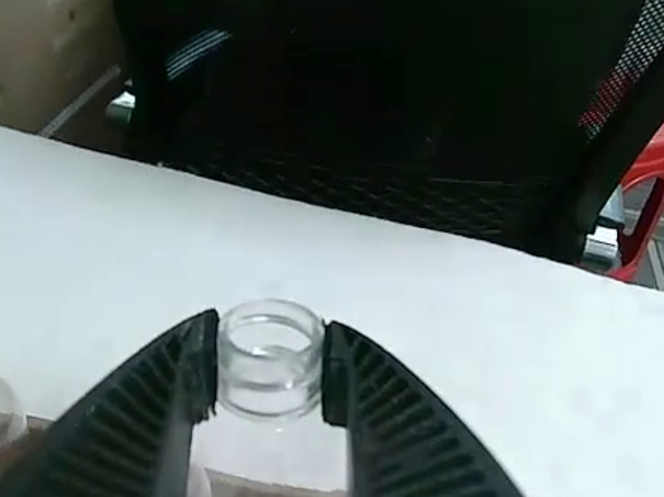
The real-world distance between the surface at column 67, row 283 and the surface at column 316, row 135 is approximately 291 mm.
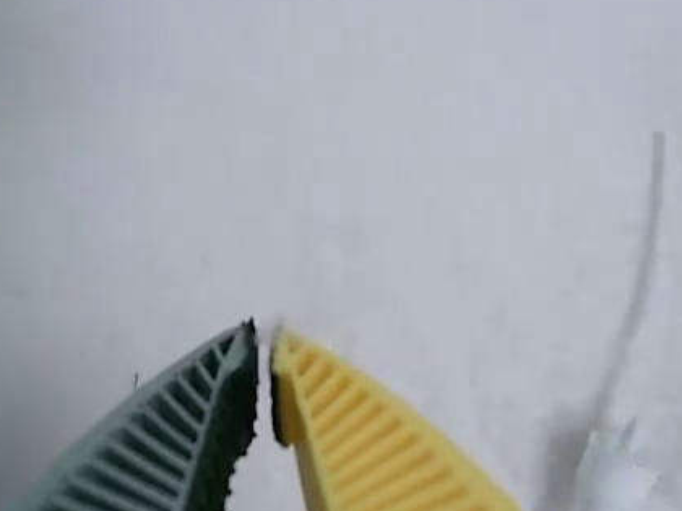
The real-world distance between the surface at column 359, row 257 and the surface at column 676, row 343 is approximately 107 mm.
